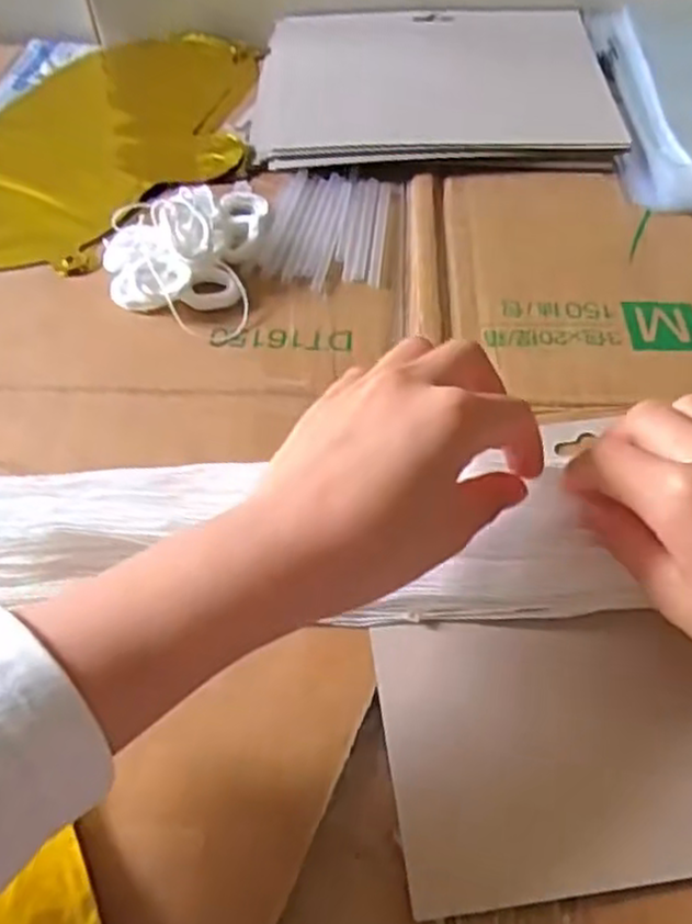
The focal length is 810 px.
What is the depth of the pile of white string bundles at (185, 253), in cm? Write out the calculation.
Opposite edges: (103, 247), (258, 246)
Physical size ≈ 7.3 cm
Size in the image = √((258 - 103)² + (247 - 246)²) = 155 px
Distance = focal length · physical size / size in the image = 810 · 7.3 / 155 = 38.1 cm
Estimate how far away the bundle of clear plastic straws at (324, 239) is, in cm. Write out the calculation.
Opposite edges: (263, 240), (386, 240)
Physical size ≈ 6.3 cm
Size in the image = 386 - 263 = 123 px
Distance = focal length · physical size / size in the image = 810 · 6.3 / 123 = 41.5 cm
